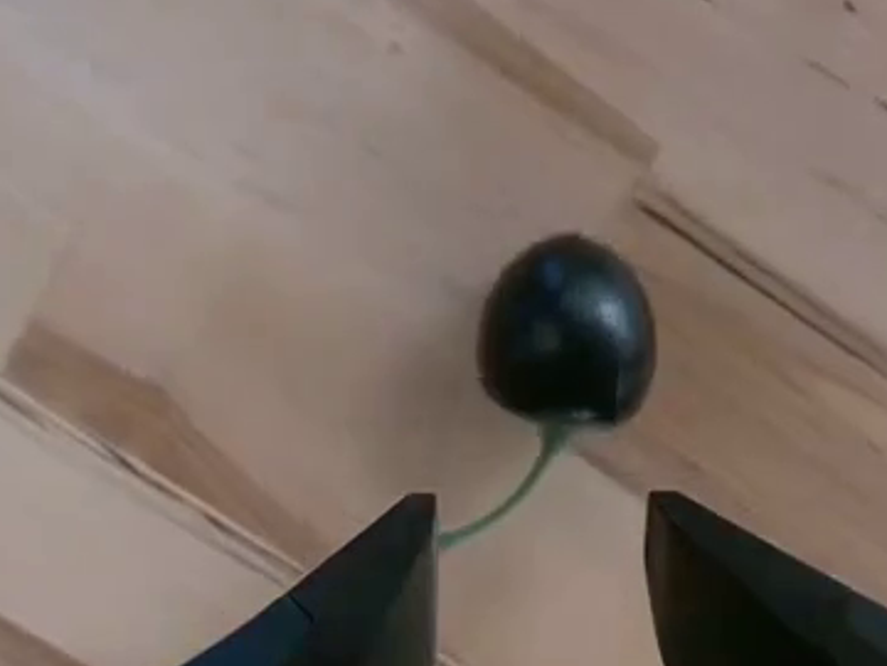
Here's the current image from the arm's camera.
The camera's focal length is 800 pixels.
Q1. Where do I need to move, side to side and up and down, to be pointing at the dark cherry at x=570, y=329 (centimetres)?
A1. 0.2 centimeters to the right / 2.6 centimeters up

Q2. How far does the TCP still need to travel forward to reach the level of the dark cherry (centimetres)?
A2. Approx. 0.7 centimeters

